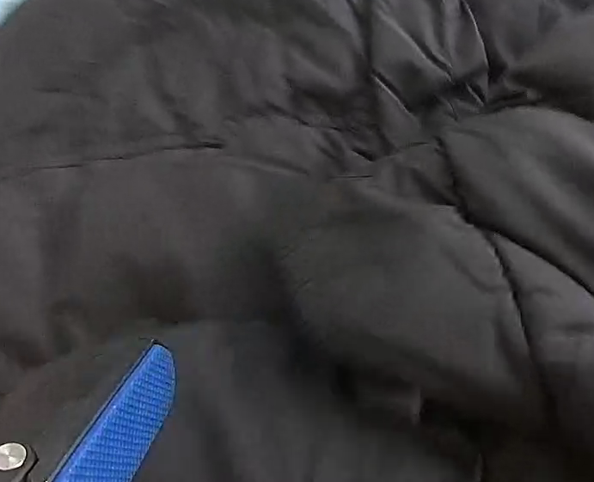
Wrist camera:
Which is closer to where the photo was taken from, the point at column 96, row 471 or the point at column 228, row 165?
the point at column 96, row 471

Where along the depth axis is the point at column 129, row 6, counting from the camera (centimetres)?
25.0 cm

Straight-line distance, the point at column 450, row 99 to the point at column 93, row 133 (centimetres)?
16.9 cm

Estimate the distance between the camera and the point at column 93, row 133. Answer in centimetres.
23.3 cm

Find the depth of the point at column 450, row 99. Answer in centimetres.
23.4 cm

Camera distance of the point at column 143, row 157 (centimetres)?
22.5 cm

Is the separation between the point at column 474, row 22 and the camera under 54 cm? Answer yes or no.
yes

